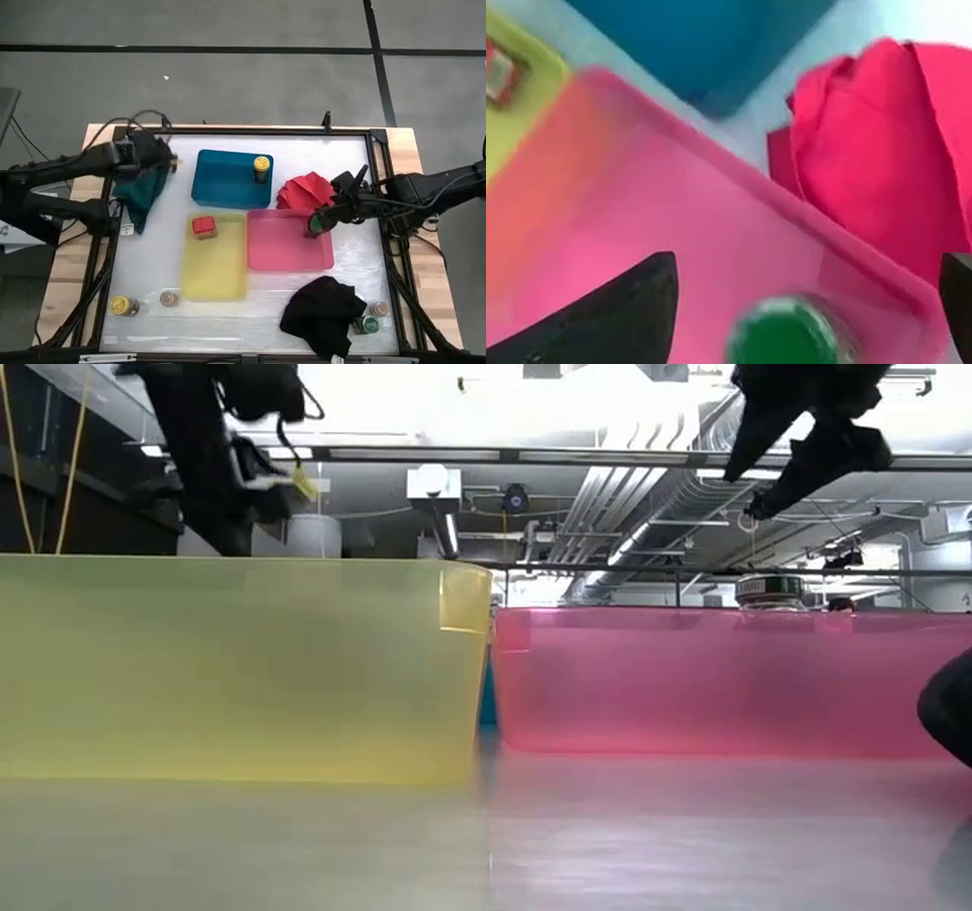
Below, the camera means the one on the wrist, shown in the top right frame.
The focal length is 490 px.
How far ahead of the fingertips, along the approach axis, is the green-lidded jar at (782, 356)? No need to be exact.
5 cm
